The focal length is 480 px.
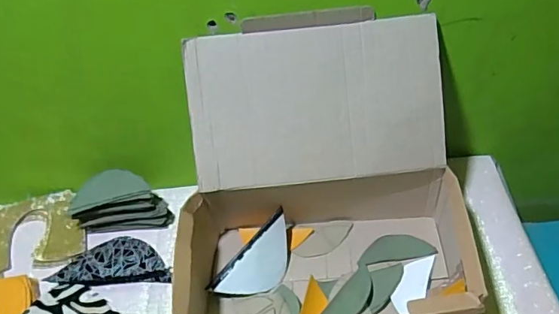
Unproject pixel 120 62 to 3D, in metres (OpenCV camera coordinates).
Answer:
(-0.201, -0.119, 0.646)

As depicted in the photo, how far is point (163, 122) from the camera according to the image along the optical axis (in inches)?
27.37

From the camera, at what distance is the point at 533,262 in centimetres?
59.5

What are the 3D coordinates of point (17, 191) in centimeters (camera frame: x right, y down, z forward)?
(-40.7, 5.7, 79.2)

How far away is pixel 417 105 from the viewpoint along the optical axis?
0.594m

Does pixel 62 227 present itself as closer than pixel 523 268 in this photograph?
No

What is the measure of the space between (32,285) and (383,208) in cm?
48.0

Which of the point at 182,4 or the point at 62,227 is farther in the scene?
the point at 62,227

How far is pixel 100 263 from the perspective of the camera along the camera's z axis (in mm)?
660

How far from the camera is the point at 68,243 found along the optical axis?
2.346 feet

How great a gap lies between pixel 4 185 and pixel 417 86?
0.639 metres

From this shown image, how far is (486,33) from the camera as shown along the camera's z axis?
2.003 feet

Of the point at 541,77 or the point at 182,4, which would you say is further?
the point at 541,77

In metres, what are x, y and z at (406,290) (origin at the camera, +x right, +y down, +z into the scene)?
(0.160, 0.167, 0.582)

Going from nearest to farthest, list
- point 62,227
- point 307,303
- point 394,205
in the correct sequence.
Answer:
point 307,303 → point 394,205 → point 62,227

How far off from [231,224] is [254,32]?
0.880ft

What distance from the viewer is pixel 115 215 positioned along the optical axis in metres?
0.714

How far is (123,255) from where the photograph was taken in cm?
66.8

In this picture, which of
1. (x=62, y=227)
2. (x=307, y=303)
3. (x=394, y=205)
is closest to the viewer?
(x=307, y=303)

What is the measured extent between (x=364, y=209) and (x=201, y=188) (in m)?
0.230

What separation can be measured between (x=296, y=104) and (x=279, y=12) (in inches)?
4.31

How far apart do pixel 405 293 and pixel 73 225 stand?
0.489m

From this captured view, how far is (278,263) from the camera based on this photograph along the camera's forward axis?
62.9 cm
